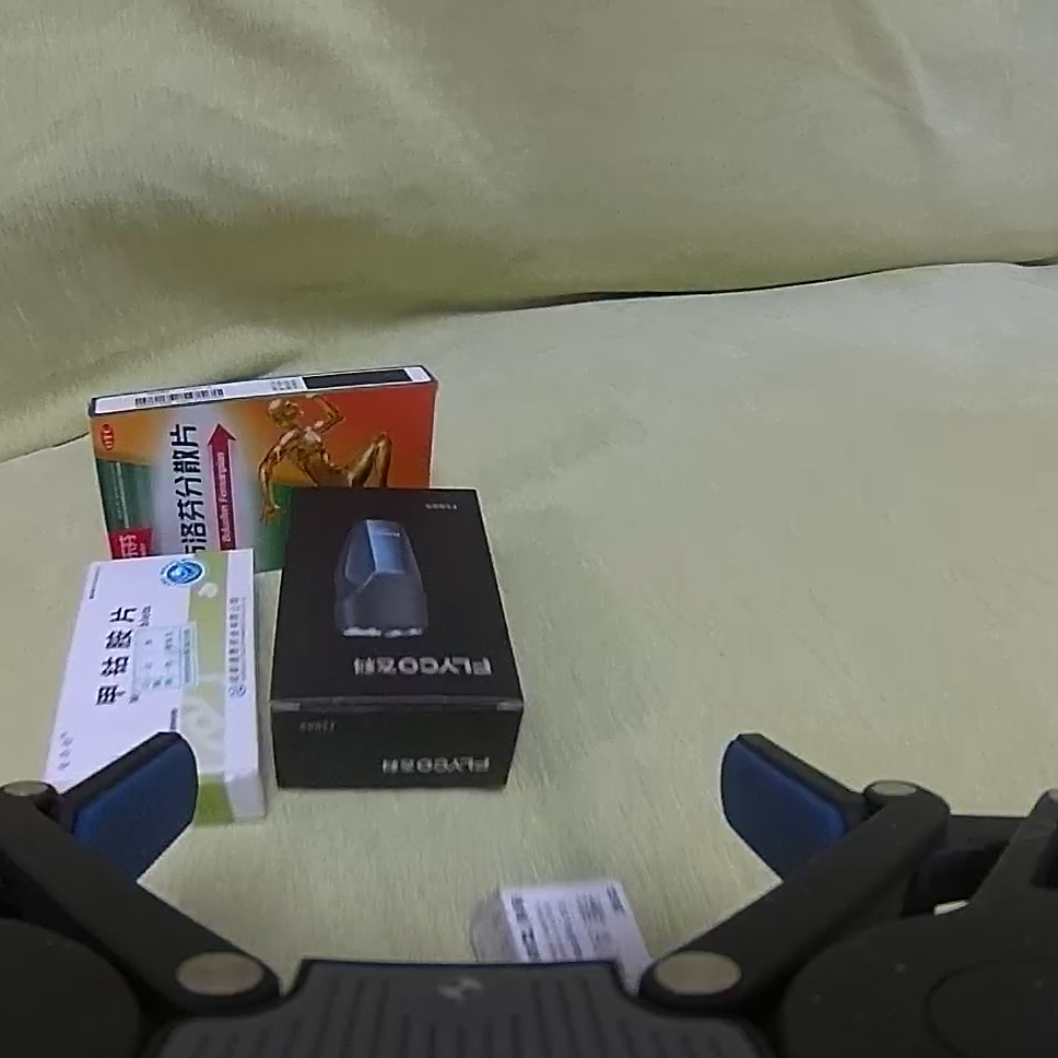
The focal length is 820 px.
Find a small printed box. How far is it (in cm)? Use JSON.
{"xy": [200, 467], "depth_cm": 31.9}
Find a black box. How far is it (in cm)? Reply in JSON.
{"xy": [395, 673], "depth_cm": 24.8}
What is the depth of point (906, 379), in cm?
42.7
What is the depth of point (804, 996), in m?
0.05
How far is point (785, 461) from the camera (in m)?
0.38
